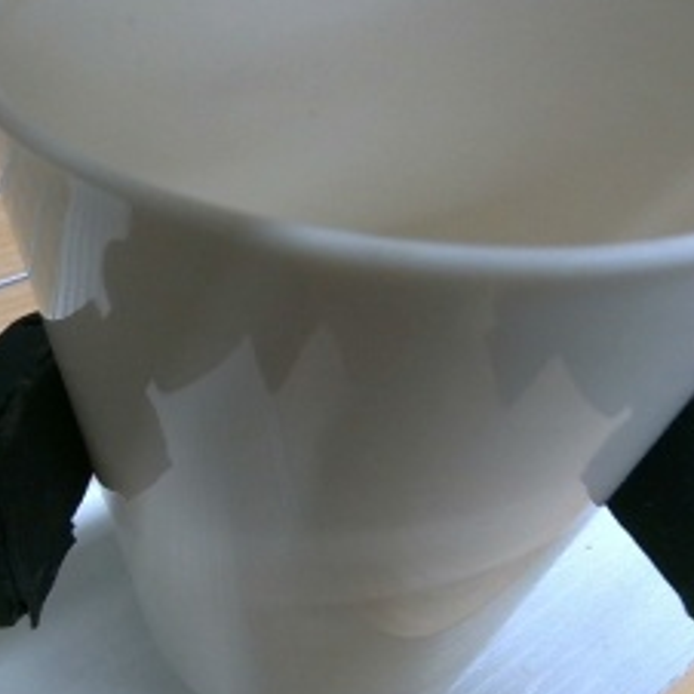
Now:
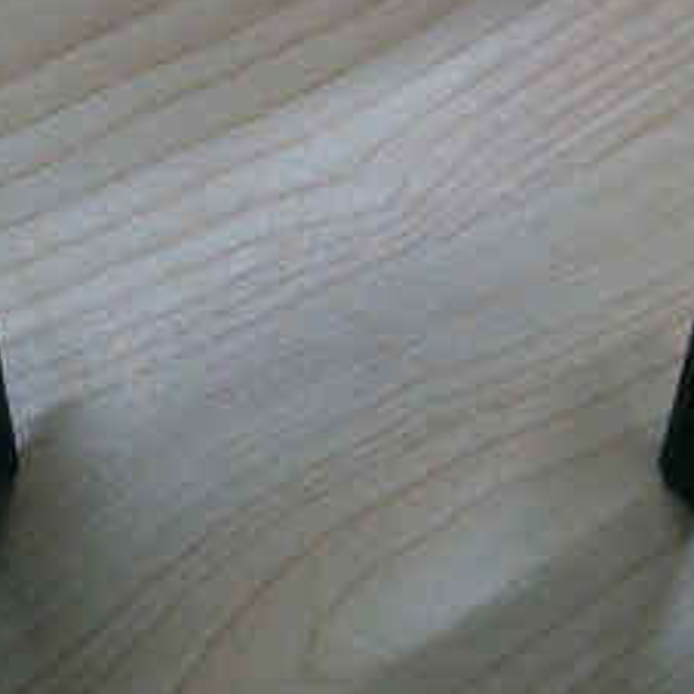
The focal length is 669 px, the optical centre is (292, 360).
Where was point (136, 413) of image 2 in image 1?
out of view
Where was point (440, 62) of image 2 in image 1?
out of view
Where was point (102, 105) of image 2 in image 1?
out of view
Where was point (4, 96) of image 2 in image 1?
out of view
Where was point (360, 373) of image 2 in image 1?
out of view
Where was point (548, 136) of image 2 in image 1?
out of view
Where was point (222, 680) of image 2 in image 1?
out of view
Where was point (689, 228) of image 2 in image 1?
out of view
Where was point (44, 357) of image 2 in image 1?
out of view
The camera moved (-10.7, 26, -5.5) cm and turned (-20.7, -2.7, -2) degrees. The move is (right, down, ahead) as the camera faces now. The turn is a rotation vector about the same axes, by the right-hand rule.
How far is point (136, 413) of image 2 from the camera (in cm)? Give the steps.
Same point in image 1: out of view, so can't triangulate
Depth by eye ≈ 10.1 cm
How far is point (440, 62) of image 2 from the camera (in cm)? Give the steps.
Same point in image 1: out of view, so can't triangulate
Depth by eye ≈ 12.7 cm
